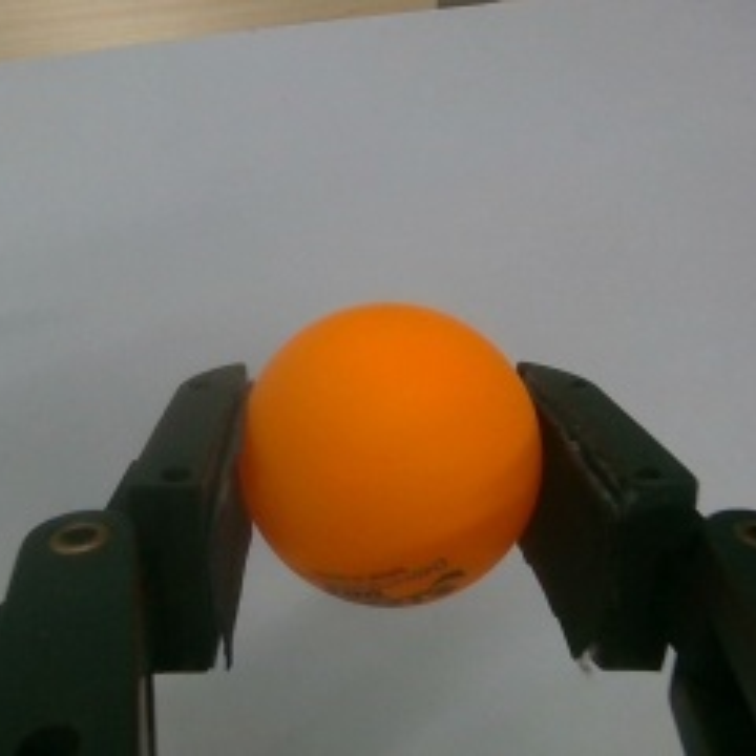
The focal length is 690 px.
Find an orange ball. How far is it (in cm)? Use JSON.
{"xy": [392, 448], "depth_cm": 6.5}
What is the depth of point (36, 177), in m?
0.23
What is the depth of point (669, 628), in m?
0.07
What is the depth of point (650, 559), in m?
0.07
